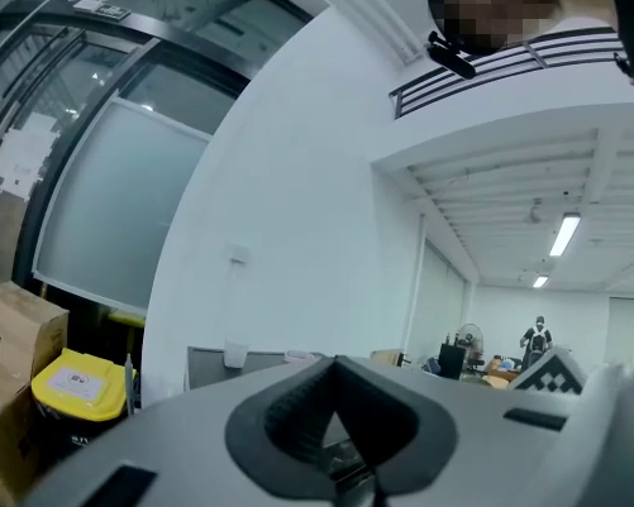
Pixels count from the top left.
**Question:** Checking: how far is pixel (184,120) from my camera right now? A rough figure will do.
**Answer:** Pixel (184,120) is at a depth of 1.0 m.

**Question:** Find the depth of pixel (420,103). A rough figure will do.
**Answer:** Looking through the camera, pixel (420,103) is about 1.5 m away.

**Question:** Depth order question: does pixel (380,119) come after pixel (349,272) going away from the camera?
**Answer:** Yes

